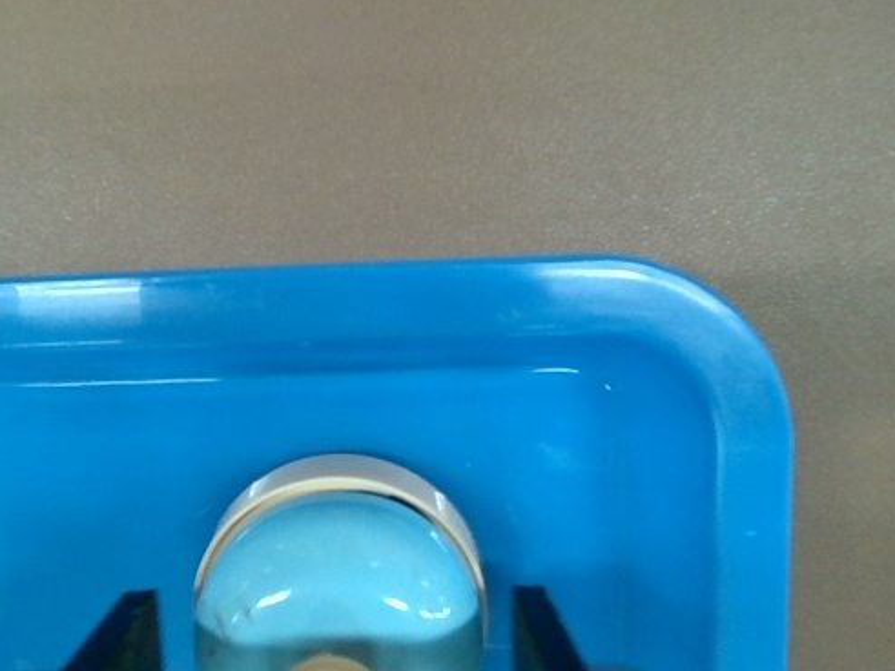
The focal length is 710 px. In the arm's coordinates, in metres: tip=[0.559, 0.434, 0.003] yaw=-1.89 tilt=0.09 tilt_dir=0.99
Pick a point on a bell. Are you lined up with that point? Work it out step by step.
Bell: pixel (338, 613)
Where the gripper would land: (334, 609)
Gap right in the image ≈ 0.006 m
Gap up in the image ≈ 0.017 m
Image right, in the arm's axes = (cos(yaw), sin(yaw)) = (cos(-1.89), sin(-1.89)) = (-0.314, -0.949)
Image up, in the arm's axes = (-sin(yaw), cos(yaw)) = (0.949, -0.314)
Move = gap right · image right + gap up · image up = 0.006 · (-0.314, -0.949) + 0.017 · (0.949, -0.314) = (0.014, -0.011) m
Goal = tip + move = (0.559, 0.434) + (0.014, -0.011) = (0.573, 0.423) m
Distance to move = √(0.014² + (-0.011)²) = 0.018 m
Lined up (within 0.02 m)? 0.018 < 0.02, so yes
